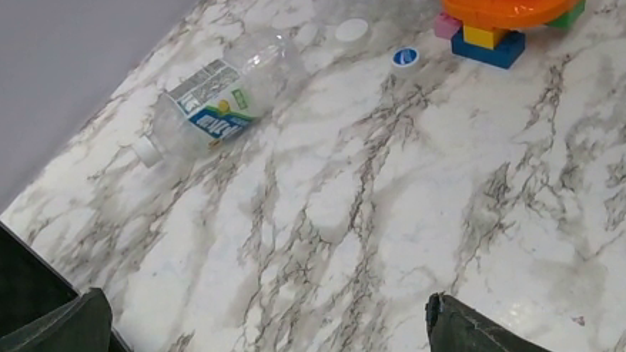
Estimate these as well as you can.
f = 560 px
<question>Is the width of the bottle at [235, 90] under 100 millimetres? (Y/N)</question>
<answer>Y.</answer>
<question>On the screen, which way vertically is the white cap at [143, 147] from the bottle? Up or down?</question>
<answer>Down.</answer>
